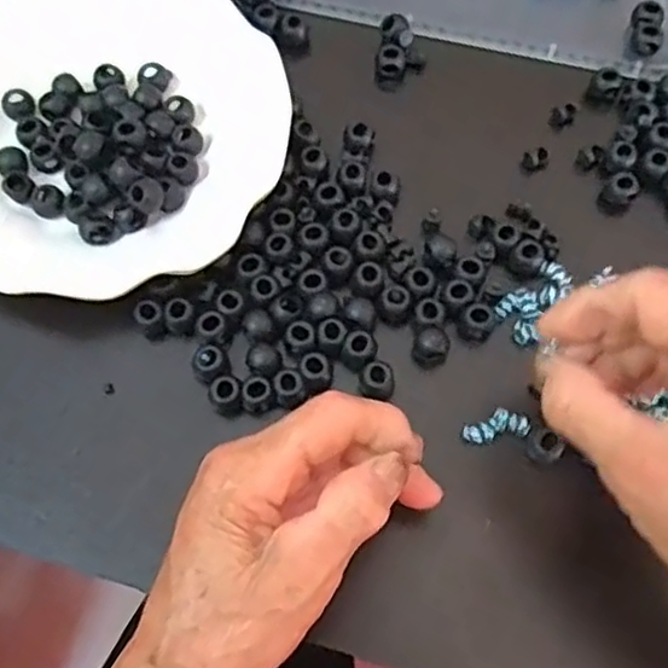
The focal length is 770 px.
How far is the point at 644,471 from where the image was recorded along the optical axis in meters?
0.228

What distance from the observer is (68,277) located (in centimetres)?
46.0

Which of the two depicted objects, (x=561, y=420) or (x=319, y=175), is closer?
(x=561, y=420)

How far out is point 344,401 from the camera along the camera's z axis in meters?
0.270

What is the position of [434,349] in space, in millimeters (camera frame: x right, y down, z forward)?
(44, 7, 333)

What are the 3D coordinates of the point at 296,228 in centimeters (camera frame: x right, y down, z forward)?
(-1.7, -4.8, 35.3)

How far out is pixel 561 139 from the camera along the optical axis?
39.6 cm

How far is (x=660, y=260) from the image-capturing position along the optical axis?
40.8 centimetres

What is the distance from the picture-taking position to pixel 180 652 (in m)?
0.245

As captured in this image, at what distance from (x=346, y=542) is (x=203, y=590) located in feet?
0.158

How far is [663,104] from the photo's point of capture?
38.0 centimetres

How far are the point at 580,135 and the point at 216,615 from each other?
0.294 metres

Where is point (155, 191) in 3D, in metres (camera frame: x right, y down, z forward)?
(-0.081, -0.064, 0.348)

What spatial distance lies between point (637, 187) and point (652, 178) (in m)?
0.012

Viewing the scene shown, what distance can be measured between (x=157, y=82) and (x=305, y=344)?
0.162 meters

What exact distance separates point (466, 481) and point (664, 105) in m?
0.209

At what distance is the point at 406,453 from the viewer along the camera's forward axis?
10.97 inches

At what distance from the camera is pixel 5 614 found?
3.478ft

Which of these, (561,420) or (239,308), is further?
(239,308)

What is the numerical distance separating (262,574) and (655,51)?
32.2 cm
